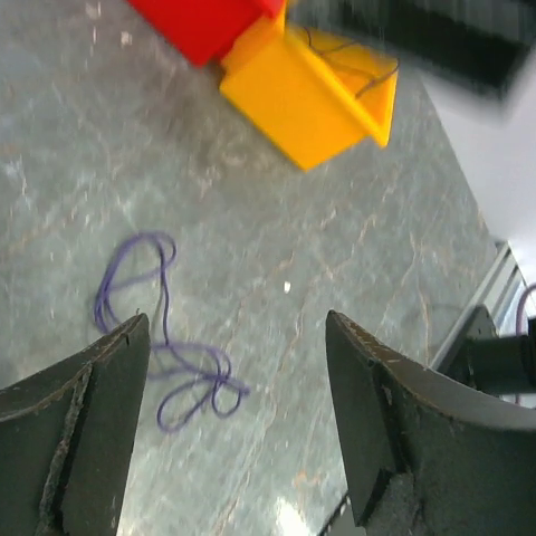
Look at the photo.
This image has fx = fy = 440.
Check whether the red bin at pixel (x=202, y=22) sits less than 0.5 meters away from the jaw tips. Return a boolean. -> True
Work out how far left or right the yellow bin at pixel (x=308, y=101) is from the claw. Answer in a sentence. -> That's 0.051 meters to the right.
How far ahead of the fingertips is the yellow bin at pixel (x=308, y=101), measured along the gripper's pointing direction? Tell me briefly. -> Looks like 0.215 meters.
